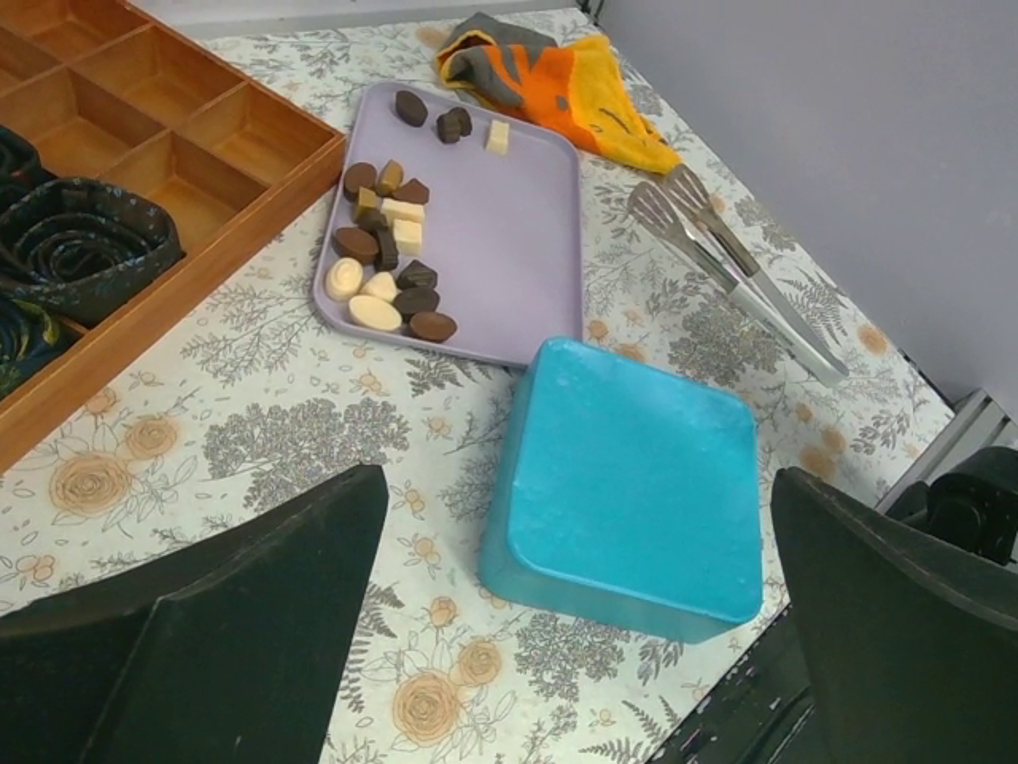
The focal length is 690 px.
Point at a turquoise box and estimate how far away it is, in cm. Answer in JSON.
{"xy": [625, 540], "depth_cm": 44.4}
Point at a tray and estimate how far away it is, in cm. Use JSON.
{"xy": [503, 210], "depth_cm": 64.4}
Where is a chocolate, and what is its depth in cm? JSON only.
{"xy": [409, 107], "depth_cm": 64.8}
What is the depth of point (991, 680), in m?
0.069
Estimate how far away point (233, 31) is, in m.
0.637
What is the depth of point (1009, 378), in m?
0.783
